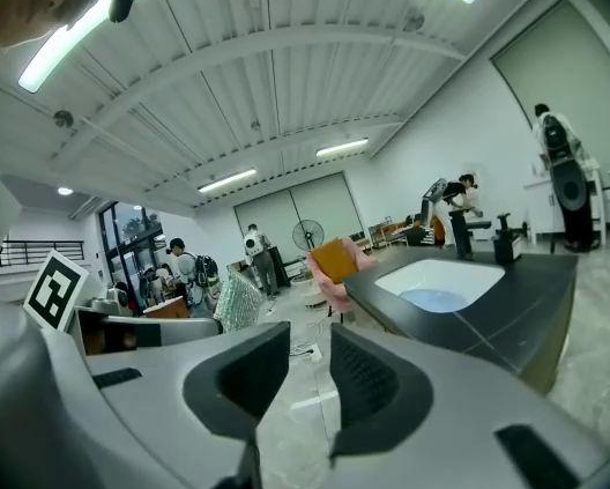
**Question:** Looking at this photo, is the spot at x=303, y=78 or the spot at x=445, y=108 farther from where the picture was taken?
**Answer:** spot at x=445, y=108

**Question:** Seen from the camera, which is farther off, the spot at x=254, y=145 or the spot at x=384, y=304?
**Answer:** spot at x=254, y=145

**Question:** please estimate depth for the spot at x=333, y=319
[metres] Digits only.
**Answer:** 1.88

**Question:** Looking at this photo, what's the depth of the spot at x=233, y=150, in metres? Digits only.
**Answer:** 2.75

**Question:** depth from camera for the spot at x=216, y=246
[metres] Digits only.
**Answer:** 4.47

